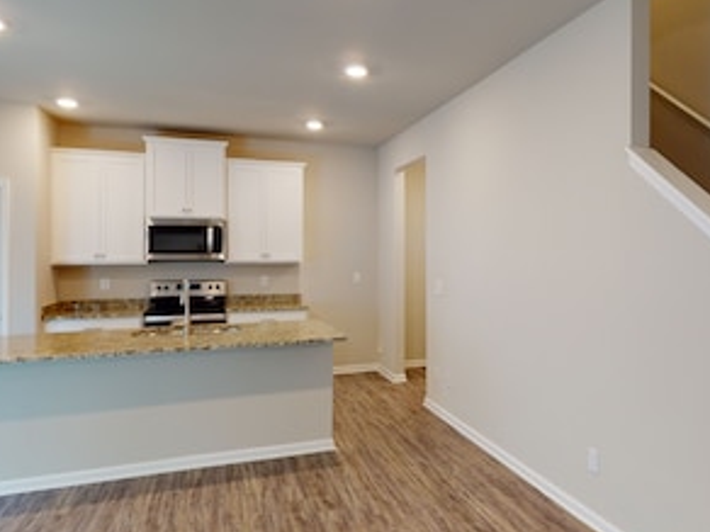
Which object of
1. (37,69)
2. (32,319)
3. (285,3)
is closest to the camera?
(285,3)

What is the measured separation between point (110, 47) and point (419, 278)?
161 inches

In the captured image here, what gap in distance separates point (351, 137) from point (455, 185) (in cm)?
208

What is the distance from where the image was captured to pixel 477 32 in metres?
3.29

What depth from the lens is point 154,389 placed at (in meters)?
4.02

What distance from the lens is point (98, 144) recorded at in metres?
6.21

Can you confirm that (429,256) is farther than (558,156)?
Yes

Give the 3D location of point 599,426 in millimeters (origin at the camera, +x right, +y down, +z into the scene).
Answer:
(1268, 828, 2790)

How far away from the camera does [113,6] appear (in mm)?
3259

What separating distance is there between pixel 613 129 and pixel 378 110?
107 inches

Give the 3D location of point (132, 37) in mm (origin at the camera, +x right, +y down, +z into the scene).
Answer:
(-1225, -1301, 3702)

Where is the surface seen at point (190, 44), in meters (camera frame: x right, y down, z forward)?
(-0.92, -1.30, 3.76)

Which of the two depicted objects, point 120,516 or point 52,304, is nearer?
point 120,516

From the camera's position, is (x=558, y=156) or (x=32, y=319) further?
(x=32, y=319)

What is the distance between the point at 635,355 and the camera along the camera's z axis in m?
2.53

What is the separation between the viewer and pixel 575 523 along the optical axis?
2867 millimetres

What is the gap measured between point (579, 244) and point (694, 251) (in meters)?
0.77

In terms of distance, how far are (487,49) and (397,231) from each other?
282 cm

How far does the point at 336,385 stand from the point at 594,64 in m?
4.37

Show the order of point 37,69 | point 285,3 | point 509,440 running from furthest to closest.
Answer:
point 37,69 > point 509,440 > point 285,3

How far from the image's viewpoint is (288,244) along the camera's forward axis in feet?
20.7

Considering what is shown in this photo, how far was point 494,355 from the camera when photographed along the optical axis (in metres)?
3.94

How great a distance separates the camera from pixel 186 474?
156 inches
